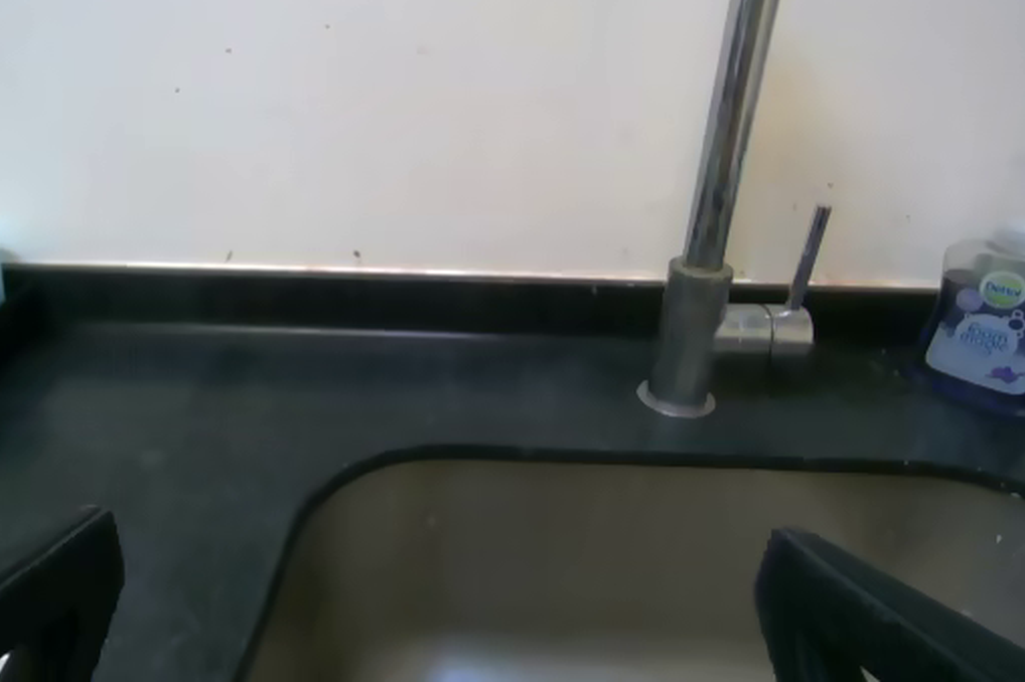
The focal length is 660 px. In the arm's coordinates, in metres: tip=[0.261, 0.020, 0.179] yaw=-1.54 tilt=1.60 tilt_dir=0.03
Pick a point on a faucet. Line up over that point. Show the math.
Faucet: at (715, 198)
Spot straight below the gripper: below the picture
Gap right in the picture ~ 0.143 m
Gap up in the picture ~ 0.286 m
Picture right, in the arm's axes = (cos(yaw), sin(yaw)) = (cos(-1.54), sin(-1.54)) = (0.031, -1.000)
Picture up, in the arm's axes = (-sin(yaw), cos(yaw)) = (1.000, 0.031)
Move = gap right * picture right + gap up * picture up = 0.143 * (0.031, -1.000) + 0.286 * (1.000, 0.031) = (0.290, -0.134) m
New position = tip + move = (0.261, 0.020) + (0.290, -0.134) = (0.551, -0.114) m
Length of the move = sqrt(0.290**2 + (-0.134)**2) = 0.319 m
Already lined up (within 0.02 m)? 0.319 >= 0.02, so no
